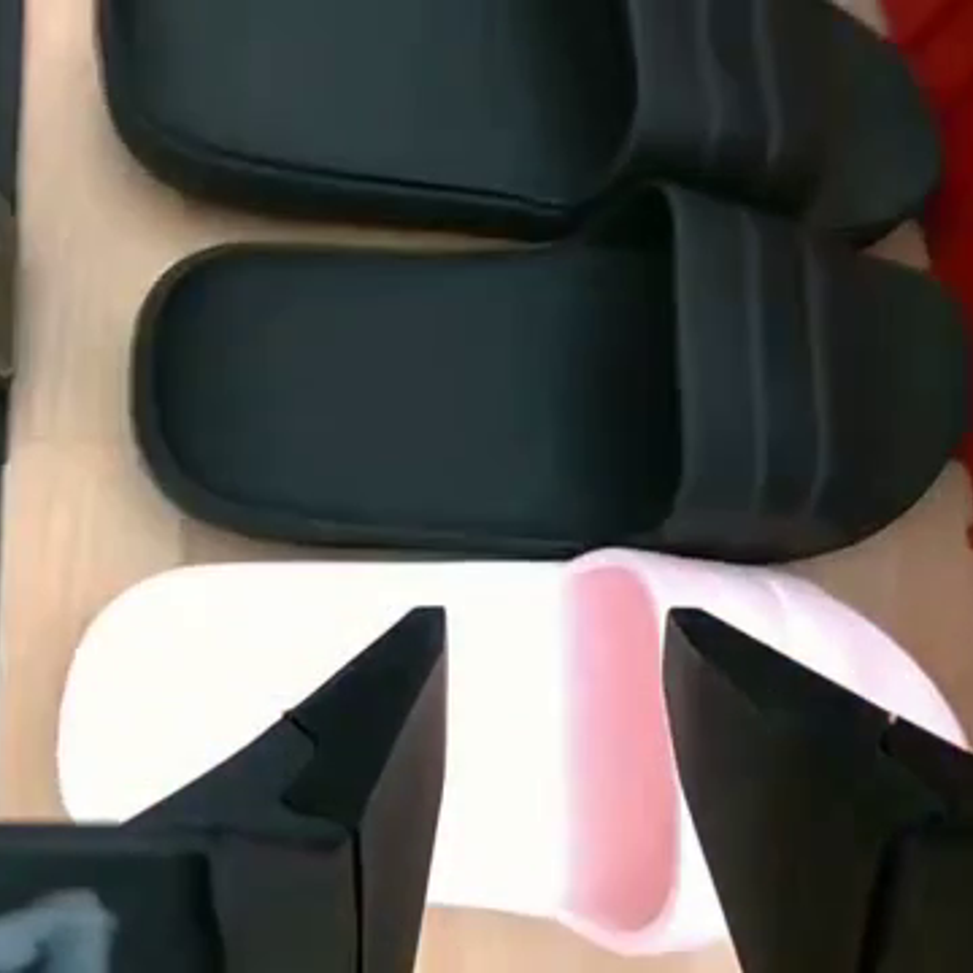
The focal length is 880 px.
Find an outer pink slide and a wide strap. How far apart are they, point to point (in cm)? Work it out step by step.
Outer pink slide: pixel (214, 644), depth ~ 21.8 cm
Wide strap: pixel (750, 350), depth ~ 22.3 cm
Offset in the image plane ~ 15.4 cm
Depth offset = 22.3 - 21.8 = 0.5 cm
Total distance = sqrt(offset in the image plane**2 + depth offset**2) = sqrt(15.4**2 + 0.5**2) = 15.4 cm
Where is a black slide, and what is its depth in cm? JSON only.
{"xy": [425, 112], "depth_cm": 24.2}
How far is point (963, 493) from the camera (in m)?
0.30
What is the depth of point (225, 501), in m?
0.22
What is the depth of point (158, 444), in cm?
21.4
